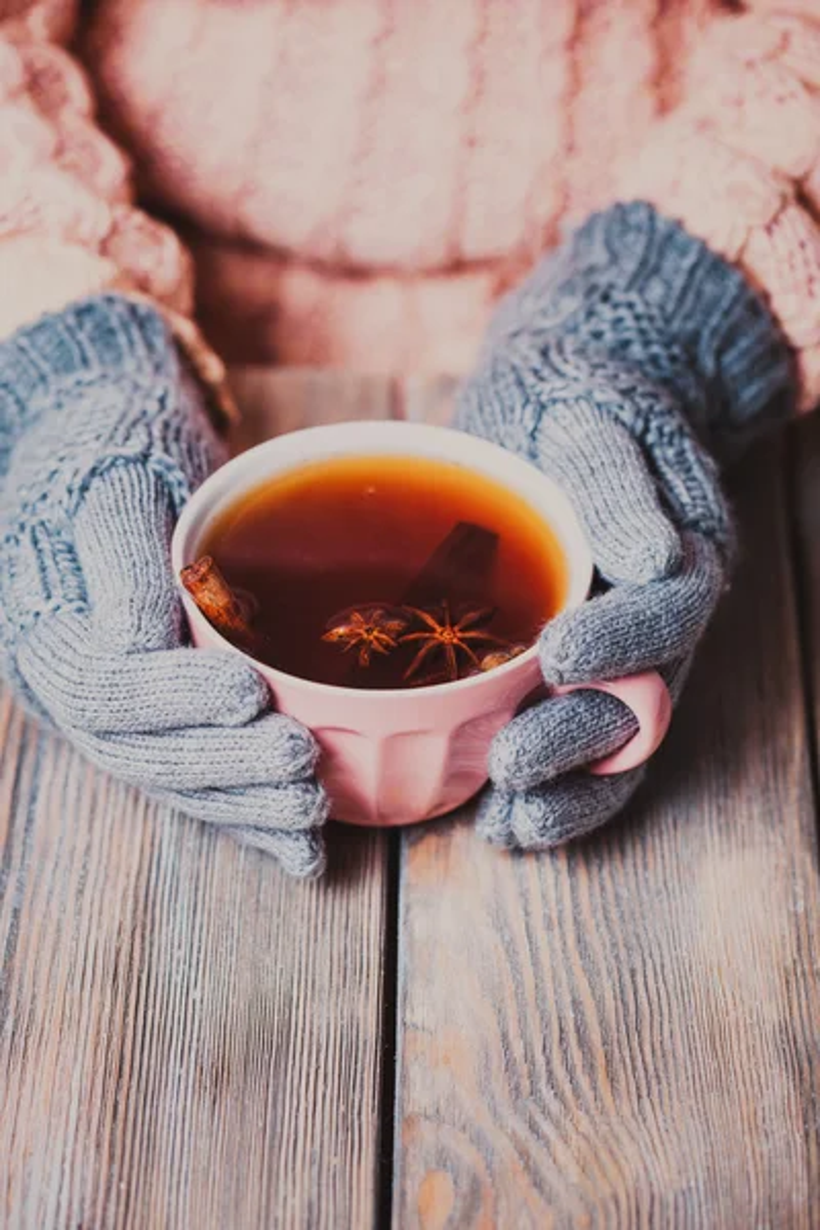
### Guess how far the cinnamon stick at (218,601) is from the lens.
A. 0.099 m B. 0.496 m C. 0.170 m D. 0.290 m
B

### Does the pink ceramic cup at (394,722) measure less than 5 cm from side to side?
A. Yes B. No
B

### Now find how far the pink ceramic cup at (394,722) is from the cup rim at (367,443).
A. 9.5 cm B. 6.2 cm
A

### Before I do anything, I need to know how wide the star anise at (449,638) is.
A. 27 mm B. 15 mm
A

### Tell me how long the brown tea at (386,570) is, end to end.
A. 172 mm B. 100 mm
B

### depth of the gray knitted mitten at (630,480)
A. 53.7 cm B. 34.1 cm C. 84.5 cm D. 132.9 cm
A

